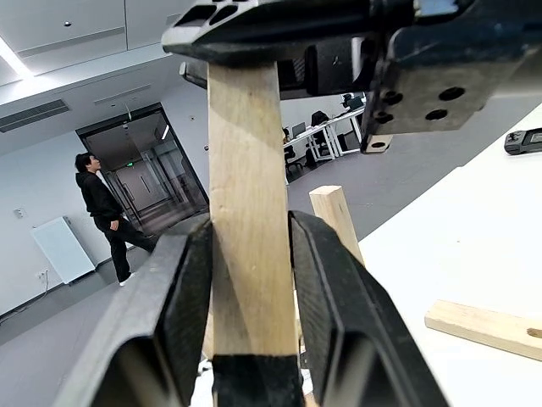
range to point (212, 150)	9.6 centimetres
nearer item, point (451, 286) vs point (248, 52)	point (248, 52)
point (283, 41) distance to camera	8.8 centimetres
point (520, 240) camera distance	33.4 centimetres
